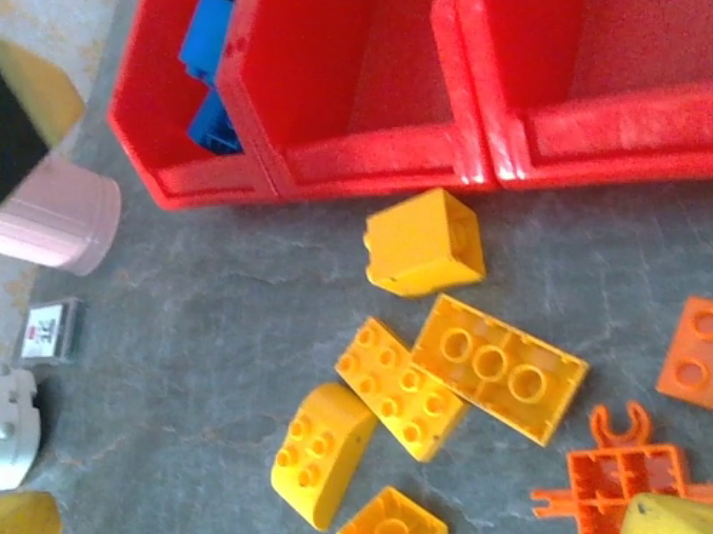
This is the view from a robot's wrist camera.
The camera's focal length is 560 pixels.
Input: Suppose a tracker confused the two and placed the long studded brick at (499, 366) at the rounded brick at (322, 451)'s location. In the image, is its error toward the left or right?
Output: left
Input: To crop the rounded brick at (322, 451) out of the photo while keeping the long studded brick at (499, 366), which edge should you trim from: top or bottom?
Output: bottom
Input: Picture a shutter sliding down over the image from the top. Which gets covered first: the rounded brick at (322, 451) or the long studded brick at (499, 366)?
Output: the long studded brick
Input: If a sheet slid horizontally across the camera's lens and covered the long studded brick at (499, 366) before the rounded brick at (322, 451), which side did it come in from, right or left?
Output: right
